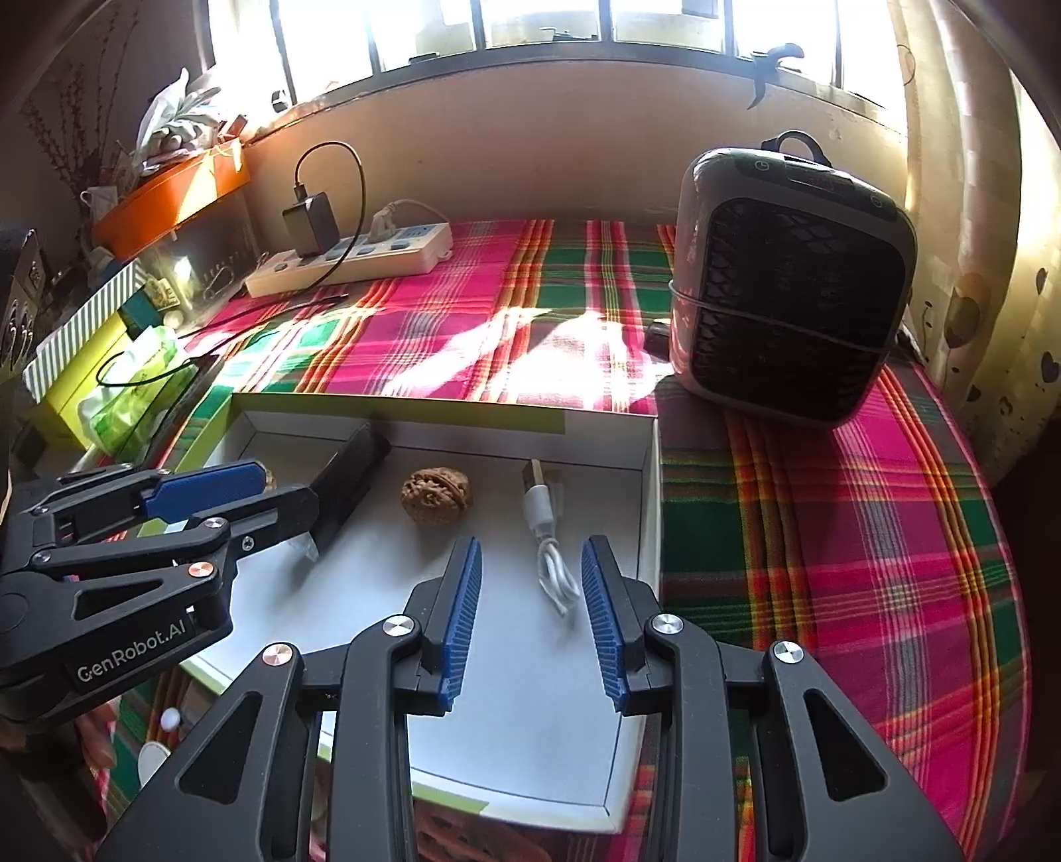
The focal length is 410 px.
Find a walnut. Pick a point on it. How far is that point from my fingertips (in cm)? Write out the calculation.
Where the fingertips would meet: pixel (531, 557), depth ~ 12.9 cm
Walnut: pixel (436, 495), depth ~ 15.6 cm
Ahead = object depth - fingertip depth = 15.6 - 12.9 = 2.7 cm
Right of the fingertips ~ -3.7 cm
Down from the fingertips ~ -1.7 cm
Distance = sqrt(ahead**2 + right**2 + down**2) = sqrt(2.7**2 + (-3.7)**2 + (-1.7)**2) = 4.9 cm
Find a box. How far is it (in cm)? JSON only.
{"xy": [532, 746], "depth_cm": 11.2}
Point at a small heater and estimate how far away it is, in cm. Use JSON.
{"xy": [794, 258], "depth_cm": 12.7}
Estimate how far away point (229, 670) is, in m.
0.128
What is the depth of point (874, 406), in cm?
19.6
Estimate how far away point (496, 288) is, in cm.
31.1
